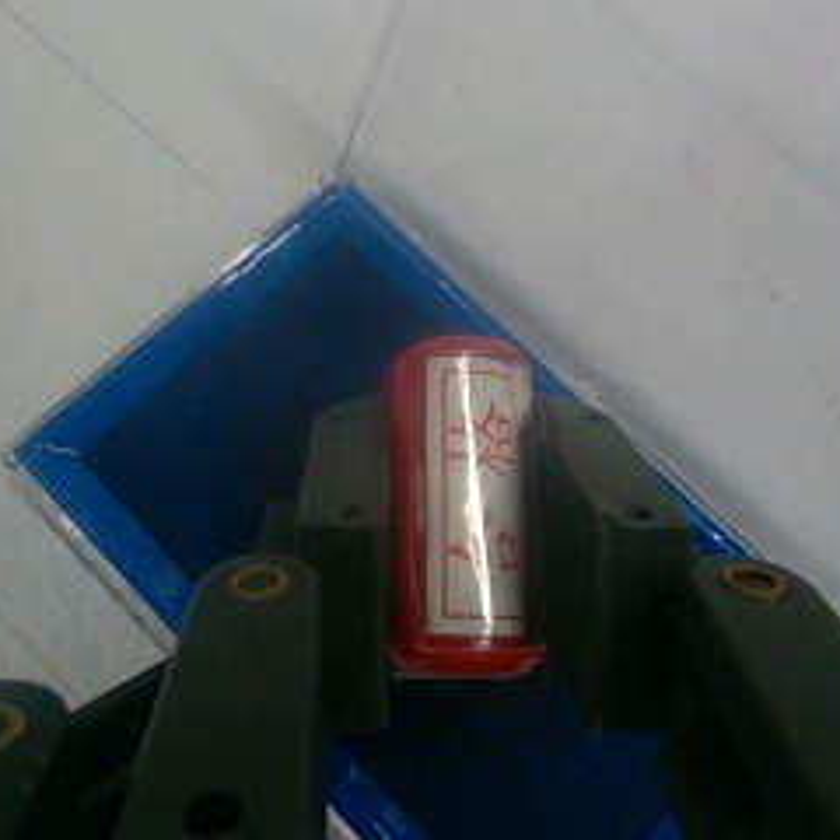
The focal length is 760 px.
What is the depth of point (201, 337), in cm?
14.4
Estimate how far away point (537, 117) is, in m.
0.182
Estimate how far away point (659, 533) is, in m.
0.073
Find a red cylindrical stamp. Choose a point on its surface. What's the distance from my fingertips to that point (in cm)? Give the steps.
Where the fingertips would meet: at (450, 463), depth ≈ 11.2 cm
Red cylindrical stamp: at (456, 393), depth ≈ 9.6 cm
Ahead = object depth - fingertip depth = 9.6 - 11.2 = -1.6 cm
Right of the fingertips ≈ -0.1 cm
Down from the fingertips ≈ -1.0 cm
Straight-line distance = √(ahead² + right² + down²) = √((-1.6)² + (-0.1)² + (-1.0)²) = 1.9 cm
